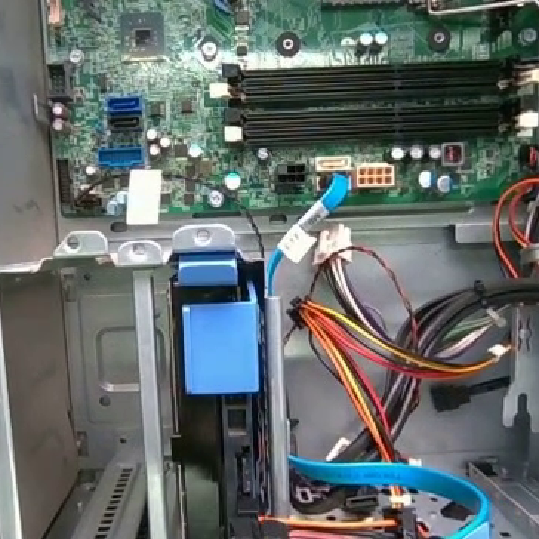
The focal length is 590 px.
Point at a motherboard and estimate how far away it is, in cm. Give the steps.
Position in the image: (243, 77)
Endpoints: (51, 87), (535, 87)
Size in pixels = 535 - 51 = 484 px
Physical size ~ 23.7 cm
Depth = focal length * physical size / size in pixels = 590 * 23.7 / 484 = 28.9 cm
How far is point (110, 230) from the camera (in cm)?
30.9
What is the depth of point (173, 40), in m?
0.29
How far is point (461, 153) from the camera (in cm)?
29.3
